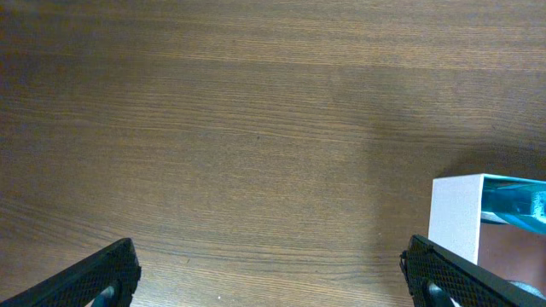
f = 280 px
i need the depth for the surface at [228, 158]
A) 20.0 centimeters
B) 10.9 centimeters
C) 36.7 centimeters
C
Which of the surface at [461, 181] and the surface at [65, 42] is the camera farther from?
A) the surface at [65, 42]
B) the surface at [461, 181]
A
I want to know how far the surface at [383, 131] is from the camera.
A) 69.3 centimeters
B) 49.3 centimeters
C) 35.1 centimeters
C
Let me know whether the surface at [179, 151] is farther from the camera than 69 centimeters.
A) No
B) Yes
A
Give an estimate of the distance between the surface at [179, 151] and the surface at [345, 191].
A) 8.6 centimeters
B) 13.9 centimeters
C) 22.5 centimeters
C
Could you estimate how far the surface at [471, 217] is from the camera?
A) 12.7 centimeters
B) 24.8 centimeters
B
